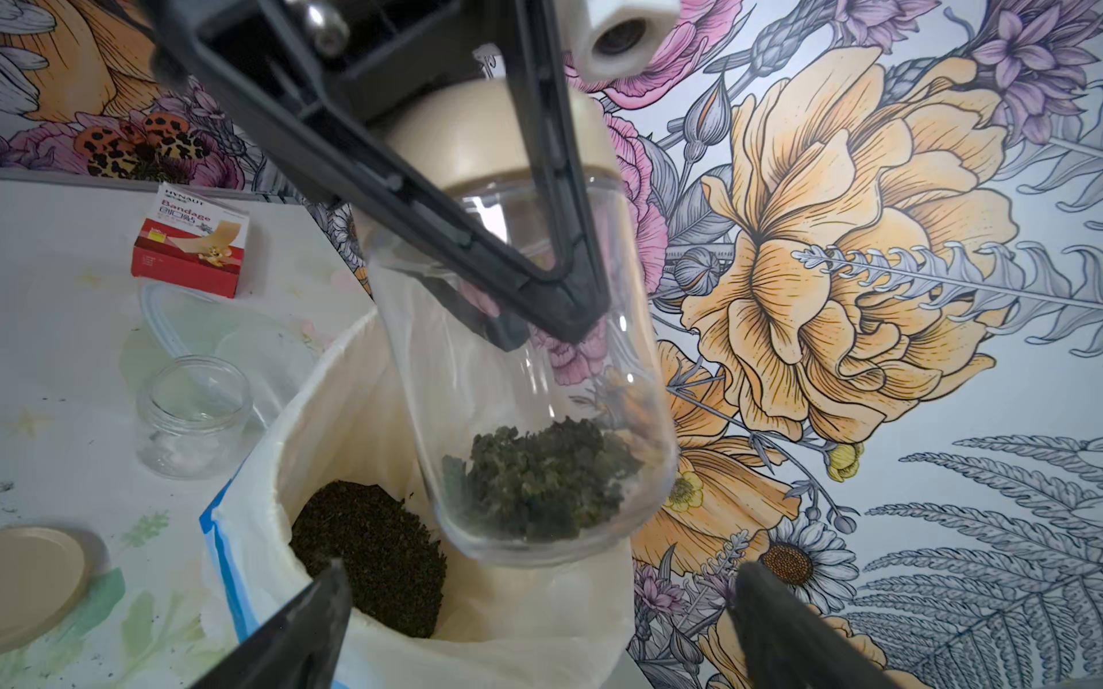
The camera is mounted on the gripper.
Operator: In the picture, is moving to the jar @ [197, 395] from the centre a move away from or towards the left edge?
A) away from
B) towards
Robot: B)
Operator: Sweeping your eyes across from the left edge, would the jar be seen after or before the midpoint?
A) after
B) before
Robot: B)
